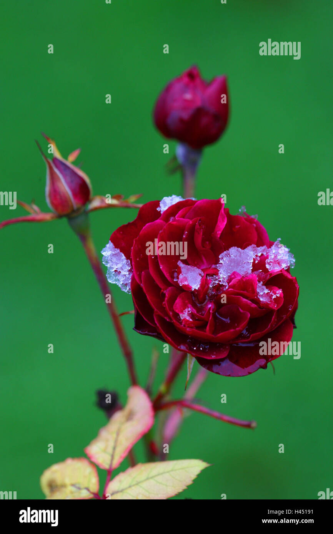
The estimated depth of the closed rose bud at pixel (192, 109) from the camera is 27.1 cm.
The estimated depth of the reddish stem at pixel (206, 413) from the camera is 23.2 cm.
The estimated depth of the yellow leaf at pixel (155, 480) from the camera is 21.1 cm.
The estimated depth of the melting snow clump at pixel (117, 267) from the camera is 20.2 cm.
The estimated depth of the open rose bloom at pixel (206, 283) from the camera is 19.6 cm.
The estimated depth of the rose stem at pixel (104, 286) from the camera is 22.7 cm.
